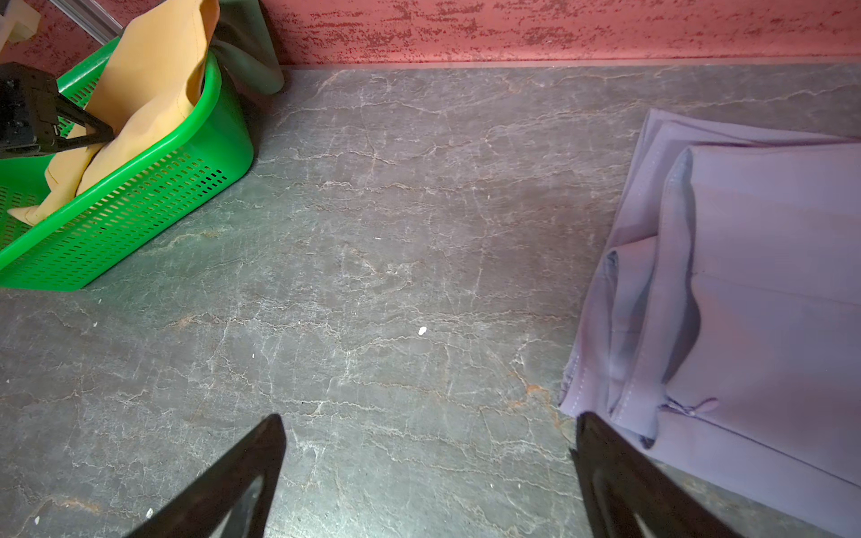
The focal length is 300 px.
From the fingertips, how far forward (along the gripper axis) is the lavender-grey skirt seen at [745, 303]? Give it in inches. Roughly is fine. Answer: 3
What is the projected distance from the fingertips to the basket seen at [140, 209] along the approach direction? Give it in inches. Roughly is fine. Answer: 10
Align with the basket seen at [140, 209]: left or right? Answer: left
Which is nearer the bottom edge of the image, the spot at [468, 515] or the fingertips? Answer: the spot at [468, 515]
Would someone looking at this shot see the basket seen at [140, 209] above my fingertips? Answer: yes
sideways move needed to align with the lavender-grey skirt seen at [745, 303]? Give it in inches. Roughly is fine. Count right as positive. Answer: +7
